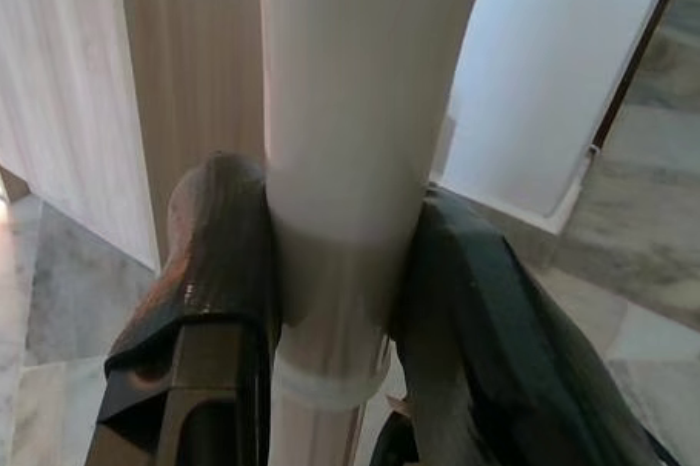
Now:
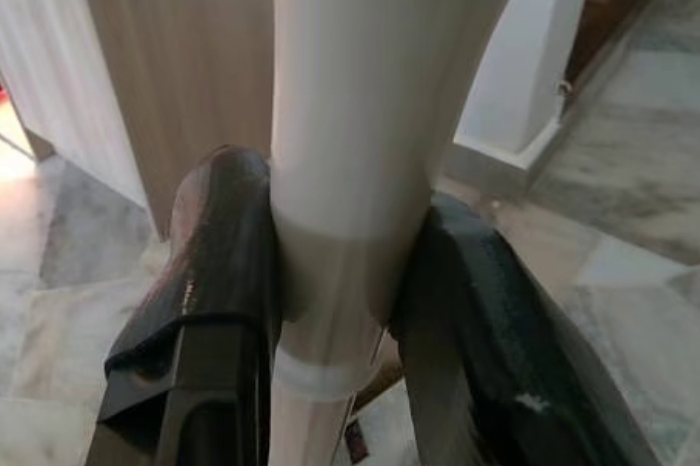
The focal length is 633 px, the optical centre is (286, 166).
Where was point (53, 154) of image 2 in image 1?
[28, 194]
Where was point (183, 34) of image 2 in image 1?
[218, 82]
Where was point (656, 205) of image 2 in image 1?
[673, 271]
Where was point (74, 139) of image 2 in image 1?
[69, 182]
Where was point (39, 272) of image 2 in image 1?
[25, 343]
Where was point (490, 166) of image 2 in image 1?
[516, 229]
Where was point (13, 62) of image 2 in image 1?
out of view
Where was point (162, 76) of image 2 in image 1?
[192, 128]
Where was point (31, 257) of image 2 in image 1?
[13, 323]
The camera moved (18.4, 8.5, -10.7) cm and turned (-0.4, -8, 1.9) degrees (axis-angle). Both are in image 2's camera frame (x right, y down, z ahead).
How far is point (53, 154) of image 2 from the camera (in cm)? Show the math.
Same point in image 1: (28, 194)
Lens distortion: small
Without the rotation = (28, 194) rotated by (0.4, 8, -1.9) degrees = (127, 195)
Shift in x = 127 - 53 = 74 px
Pixels from centre = 127 - 286 = -159 px
Depth = (focal length × move right - pixels from centre × move ahead) / shift = (633 × 18.4 - (-159) × (-10.7)) / 74 = (11647.2 - 1701.3) / 74 = 9945.9 / 74 = 134.4 cm
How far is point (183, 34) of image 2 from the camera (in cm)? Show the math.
Same point in image 1: (218, 82)
Lens distortion: small
Without the rotation = (218, 82) rotated by (0.4, 8, -1.9) degrees = (304, 79)
Shift in x = 304 - 183 = 121 px
Pixels from centre = 304 - 286 = 18 px
Depth = (focal length × move right - pixels from centre × move ahead) / shift = (633 × 18.4 - 18 × (-10.7)) / 121 = (11647.2 - (-192.6)) / 121 = 11839.8 / 121 = 97.8 cm
